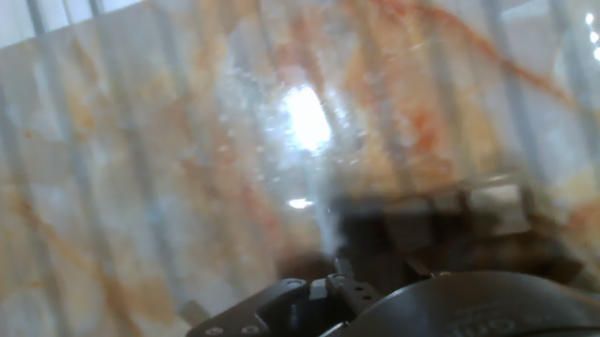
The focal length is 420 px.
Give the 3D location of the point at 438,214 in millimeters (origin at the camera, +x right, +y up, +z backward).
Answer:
(86, -29, -275)

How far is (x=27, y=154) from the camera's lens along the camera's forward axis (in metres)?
0.315

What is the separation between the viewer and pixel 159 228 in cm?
31.2

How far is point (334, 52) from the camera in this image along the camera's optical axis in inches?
11.99

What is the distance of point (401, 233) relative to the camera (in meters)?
0.275

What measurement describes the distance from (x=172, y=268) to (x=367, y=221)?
0.480 feet

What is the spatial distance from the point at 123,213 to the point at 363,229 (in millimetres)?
176

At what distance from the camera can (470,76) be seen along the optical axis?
30.1 cm

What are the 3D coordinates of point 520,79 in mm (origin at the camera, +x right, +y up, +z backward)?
(151, 64, -300)

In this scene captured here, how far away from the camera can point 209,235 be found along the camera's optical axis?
0.311m

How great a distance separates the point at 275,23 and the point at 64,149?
180mm

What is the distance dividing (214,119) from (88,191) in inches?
4.23

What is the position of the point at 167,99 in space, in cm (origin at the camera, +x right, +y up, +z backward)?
(-10.1, 5.2, -31.0)

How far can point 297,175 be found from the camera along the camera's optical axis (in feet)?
1.010

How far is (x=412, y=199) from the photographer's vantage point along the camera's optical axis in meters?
0.292

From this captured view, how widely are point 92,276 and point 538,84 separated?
35.1 centimetres

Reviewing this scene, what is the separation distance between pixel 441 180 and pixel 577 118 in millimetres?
105

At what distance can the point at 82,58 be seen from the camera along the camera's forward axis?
1.023ft
